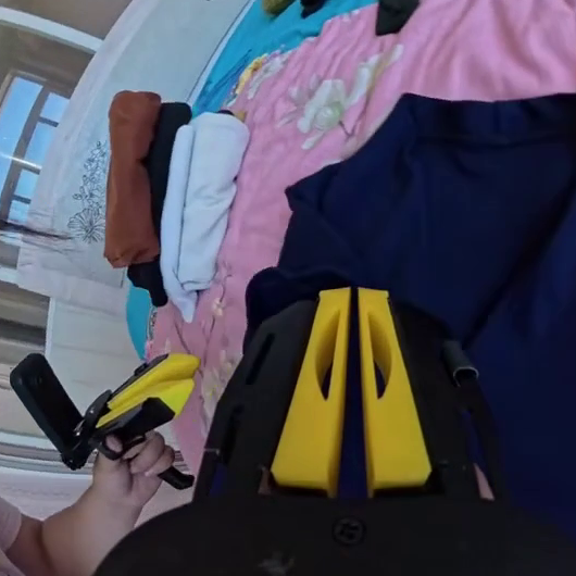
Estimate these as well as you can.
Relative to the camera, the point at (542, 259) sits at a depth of 4.7 inches.
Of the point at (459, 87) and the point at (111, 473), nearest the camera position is the point at (459, 87).
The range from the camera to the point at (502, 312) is 5.4 inches.
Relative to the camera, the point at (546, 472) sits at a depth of 3.8 inches.
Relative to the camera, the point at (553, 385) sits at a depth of 4.1 inches.
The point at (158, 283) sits 19.2 inches from the camera.
